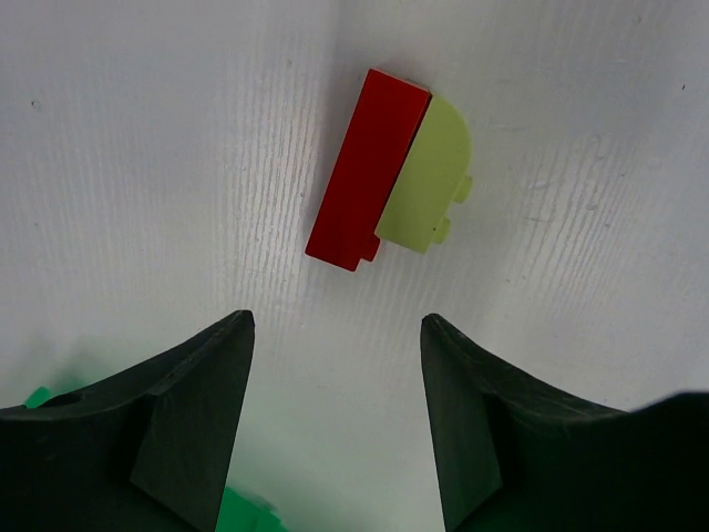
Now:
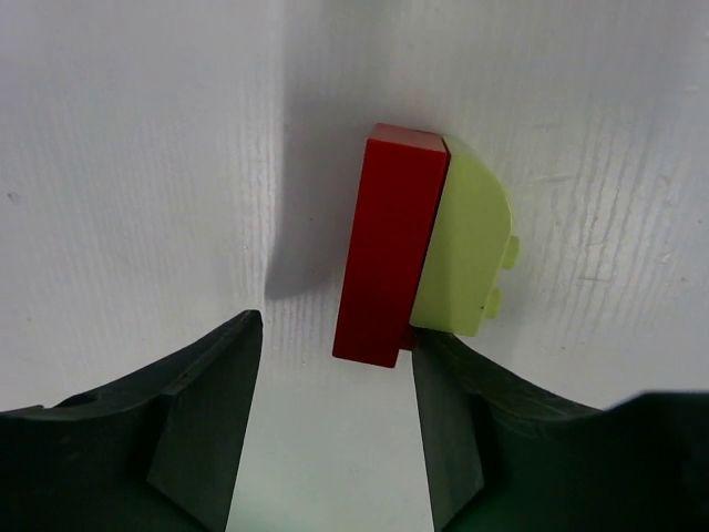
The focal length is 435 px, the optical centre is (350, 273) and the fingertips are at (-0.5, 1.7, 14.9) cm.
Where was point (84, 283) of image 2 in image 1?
[93, 192]
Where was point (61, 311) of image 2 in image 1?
[68, 218]
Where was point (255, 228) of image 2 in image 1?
[253, 152]
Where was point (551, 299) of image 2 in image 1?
[500, 234]
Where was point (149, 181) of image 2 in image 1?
[163, 100]
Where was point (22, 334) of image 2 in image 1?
[28, 238]
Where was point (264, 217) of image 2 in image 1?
[262, 142]
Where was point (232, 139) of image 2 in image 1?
[241, 68]
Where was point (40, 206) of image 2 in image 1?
[60, 116]
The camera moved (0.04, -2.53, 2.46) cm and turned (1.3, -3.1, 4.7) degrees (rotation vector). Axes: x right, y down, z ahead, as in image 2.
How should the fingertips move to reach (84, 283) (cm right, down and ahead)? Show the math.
Match in image 1: (93, 192)
Lens distortion: small
Without the rotation = (93, 192) rotated by (-1.3, 3.1, -4.7) degrees = (119, 224)
Disparity in y = 224 − 283 = -59 px
Pixels from centre = 224 − 273 = -49 px
Depth = (focal length × move down − pixels from centre × move ahead) / disparity = (435 × (-2.53) − (-49) × 2.46) / (-59) = (-1100.55 − (-120.54)) / (-59) = -980.01 / (-59) = 16.6 cm
Right of the camera ≈ -10.3 cm
Down from the camera ≈ 0.4 cm
Offset = (right, down, depth) − fingertips = (-10.3, 0.4, 16.6) − (-0.5, 1.7, 14.9) = (-9.8, -1.3, 1.7) cm
Is that point where the fingertips would close? no
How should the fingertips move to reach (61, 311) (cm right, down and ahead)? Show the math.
Match in image 1: (68, 218)
Lens distortion: small
Without the rotation = (68, 218) rotated by (-1.3, 3.1, -4.7) degrees = (98, 251)
Disparity in y = 251 − 311 = -60 px
Pixels from centre = 251 − 273 = -22 px
Depth = (focal length × move down − pixels from centre × move ahead) / disparity = (435 × (-2.53) − (-22) × 2.46) / (-60) = (-1100.55 − (-54.12)) / (-60) = -1046.43 / (-60) = 17.4 cm
Right of the camera ≈ -11.7 cm
Down from the camera ≈ 1.6 cm
Offset = (right, down, depth) − fingertips = (-11.7, 1.6, 17.4) − (-0.5, 1.7, 14.9) = (-11.2, -0.1, 2.5) cm
Is that point where the fingertips would close? no
